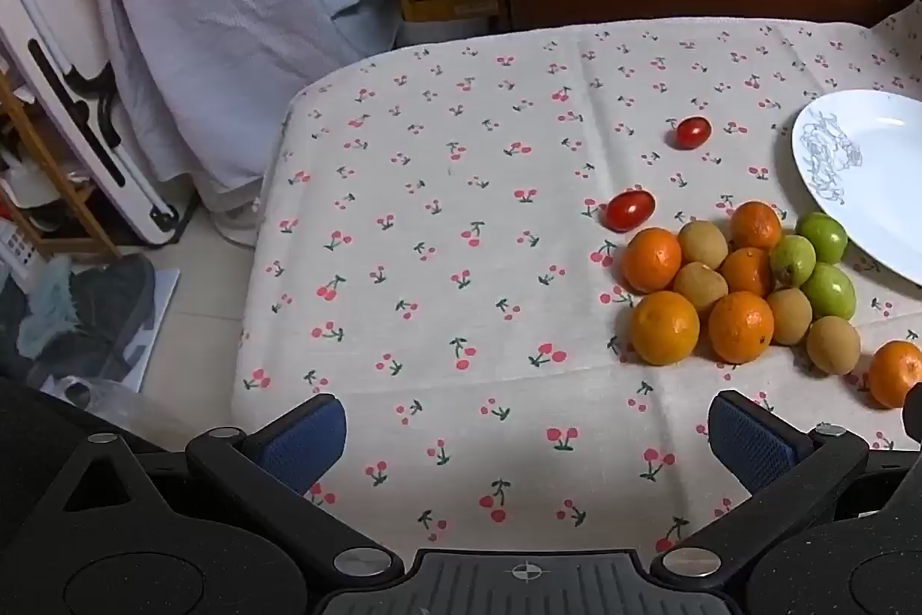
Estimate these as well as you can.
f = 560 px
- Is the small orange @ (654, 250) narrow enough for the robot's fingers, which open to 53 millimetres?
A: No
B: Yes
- B: Yes
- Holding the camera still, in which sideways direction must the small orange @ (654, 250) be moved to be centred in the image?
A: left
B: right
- A: left
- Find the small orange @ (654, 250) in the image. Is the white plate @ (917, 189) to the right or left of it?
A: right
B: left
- A: right
